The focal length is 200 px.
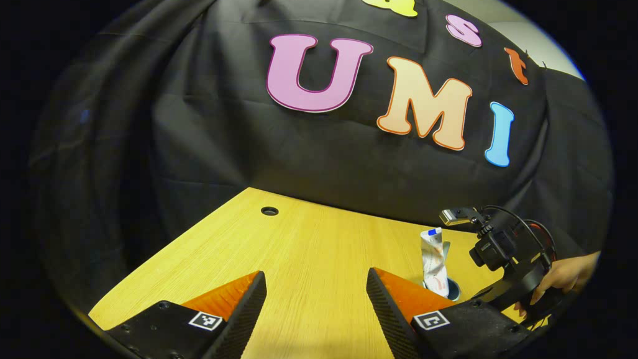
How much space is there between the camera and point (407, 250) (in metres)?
0.51

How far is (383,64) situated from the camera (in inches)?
20.37

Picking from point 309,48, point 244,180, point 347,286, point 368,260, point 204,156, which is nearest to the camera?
point 347,286

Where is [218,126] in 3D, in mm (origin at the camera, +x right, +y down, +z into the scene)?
(-344, -211, 604)

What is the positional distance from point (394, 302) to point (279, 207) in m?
0.57

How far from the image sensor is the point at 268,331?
208mm

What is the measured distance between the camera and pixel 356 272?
397 mm

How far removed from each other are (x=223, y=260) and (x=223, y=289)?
288 mm

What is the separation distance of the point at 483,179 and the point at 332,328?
814mm

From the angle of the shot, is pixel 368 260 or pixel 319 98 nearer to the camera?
pixel 368 260

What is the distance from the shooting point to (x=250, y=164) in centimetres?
68.3

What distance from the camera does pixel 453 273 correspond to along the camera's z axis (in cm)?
40.8

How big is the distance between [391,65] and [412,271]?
0.69m

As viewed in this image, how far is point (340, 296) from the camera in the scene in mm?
319

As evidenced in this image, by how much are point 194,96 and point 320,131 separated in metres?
0.47

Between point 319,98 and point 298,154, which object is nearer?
point 319,98

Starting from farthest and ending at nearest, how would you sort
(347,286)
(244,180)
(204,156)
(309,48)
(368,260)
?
1. (244,180)
2. (204,156)
3. (309,48)
4. (368,260)
5. (347,286)

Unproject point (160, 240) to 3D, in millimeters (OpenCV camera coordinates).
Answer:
(-724, 305, 652)

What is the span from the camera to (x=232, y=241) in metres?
0.40

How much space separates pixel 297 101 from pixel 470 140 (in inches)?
25.05

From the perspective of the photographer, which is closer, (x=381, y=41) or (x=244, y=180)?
(x=381, y=41)

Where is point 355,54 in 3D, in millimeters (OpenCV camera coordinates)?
(112, -443, 500)

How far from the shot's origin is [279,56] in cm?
51.9
